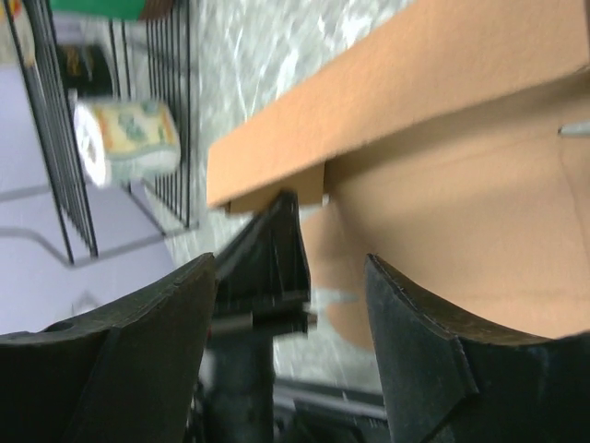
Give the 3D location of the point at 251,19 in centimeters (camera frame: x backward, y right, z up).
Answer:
(-32.5, -4.6, 18.0)

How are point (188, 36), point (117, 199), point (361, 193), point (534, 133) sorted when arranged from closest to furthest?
point (534, 133)
point (361, 193)
point (188, 36)
point (117, 199)

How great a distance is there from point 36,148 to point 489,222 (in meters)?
0.70

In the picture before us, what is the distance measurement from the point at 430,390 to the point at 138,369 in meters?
0.06

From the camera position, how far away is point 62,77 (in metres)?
0.33

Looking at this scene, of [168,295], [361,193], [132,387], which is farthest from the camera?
[361,193]

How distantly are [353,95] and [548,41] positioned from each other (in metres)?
0.07

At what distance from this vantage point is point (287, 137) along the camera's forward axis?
0.17 m

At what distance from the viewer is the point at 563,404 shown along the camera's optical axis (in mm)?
40

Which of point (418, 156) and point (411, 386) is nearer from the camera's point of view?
point (411, 386)

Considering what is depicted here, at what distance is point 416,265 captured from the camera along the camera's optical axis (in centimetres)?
26.9

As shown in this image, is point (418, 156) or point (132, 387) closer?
point (132, 387)

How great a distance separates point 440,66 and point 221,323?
18.3 cm

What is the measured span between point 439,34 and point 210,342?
0.20m

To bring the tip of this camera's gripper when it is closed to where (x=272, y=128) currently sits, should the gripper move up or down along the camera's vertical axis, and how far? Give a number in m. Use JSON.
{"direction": "up", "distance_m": 0.064}

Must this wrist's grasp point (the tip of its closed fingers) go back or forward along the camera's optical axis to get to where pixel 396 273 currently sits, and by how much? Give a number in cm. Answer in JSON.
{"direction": "back", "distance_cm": 2.8}

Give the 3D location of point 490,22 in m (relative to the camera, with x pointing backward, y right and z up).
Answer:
(-0.102, 0.054, 0.056)

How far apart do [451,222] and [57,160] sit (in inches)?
17.34

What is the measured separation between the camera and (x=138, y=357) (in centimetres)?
7.9

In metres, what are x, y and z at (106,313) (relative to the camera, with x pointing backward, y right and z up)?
(-0.086, -0.047, -0.022)

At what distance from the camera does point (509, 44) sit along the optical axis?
98 millimetres

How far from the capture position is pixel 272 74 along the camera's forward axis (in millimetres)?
326

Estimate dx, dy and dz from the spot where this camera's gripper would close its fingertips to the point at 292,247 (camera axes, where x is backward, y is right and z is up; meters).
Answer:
(-0.129, -0.002, -0.003)

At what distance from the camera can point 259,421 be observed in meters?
0.24

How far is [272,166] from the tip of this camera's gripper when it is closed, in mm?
56

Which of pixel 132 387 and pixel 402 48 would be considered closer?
pixel 132 387

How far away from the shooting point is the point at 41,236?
1.912 ft
